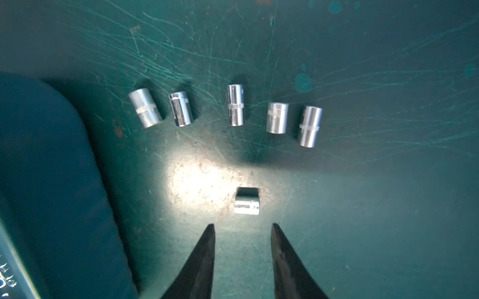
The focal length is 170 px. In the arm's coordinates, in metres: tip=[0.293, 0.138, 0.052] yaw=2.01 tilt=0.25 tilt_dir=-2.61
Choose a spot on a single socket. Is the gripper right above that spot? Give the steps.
Single socket: at (246, 201)
Spot straight below the gripper: (240, 207)
Gap right in the image ≈ 0.005 m
Gap up in the image ≈ 0.003 m
Image right, in the arm's axes = (cos(yaw), sin(yaw)) = (cos(2.01), sin(2.01)) = (-0.425, 0.905)
Image up, in the arm's axes = (-sin(yaw), cos(yaw)) = (-0.905, -0.425)
Move = gap right * image right + gap up * image up = 0.005 * (-0.425, 0.905) + 0.003 * (-0.905, -0.425) = (-0.005, 0.003) m
New position = tip + move = (0.293, 0.138) + (-0.005, 0.003) = (0.288, 0.141) m
Length of the move = sqrt((-0.005)^2 + 0.003^2) = 0.006 m
Lined up (within 0.02 m)? 0.006 < 0.02, so yes
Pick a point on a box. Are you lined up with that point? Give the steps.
Box: at (52, 168)
Spot straight below the gripper: (240, 207)
Gap right in the image ≈ -0.104 m
Gap up in the image ≈ 0.038 m
Image right, in the arm's axes = (cos(yaw), sin(yaw)) = (cos(2.01), sin(2.01)) = (-0.425, 0.905)
Image up, in the arm's axes = (-sin(yaw), cos(yaw)) = (-0.905, -0.425)
Move = gap right * image right + gap up * image up = -0.104 * (-0.425, 0.905) + 0.038 * (-0.905, -0.425) = (0.010, -0.110) m
New position = tip + move = (0.293, 0.138) + (0.010, -0.110) = (0.303, 0.028) m
Length of the move = sqrt(0.010^2 + (-0.110)^2) = 0.110 m
Lined up (within 0.02 m)? 0.110 >= 0.02, so no
